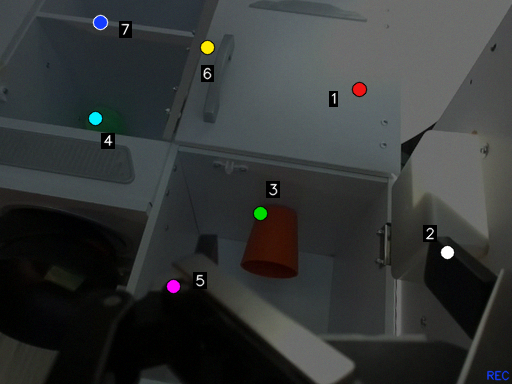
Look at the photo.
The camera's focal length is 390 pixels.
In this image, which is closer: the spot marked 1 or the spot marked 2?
the spot marked 2
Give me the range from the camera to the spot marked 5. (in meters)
0.109 meters
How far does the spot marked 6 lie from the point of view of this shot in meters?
0.497 meters
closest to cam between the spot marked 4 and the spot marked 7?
the spot marked 7
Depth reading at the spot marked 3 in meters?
0.532 meters
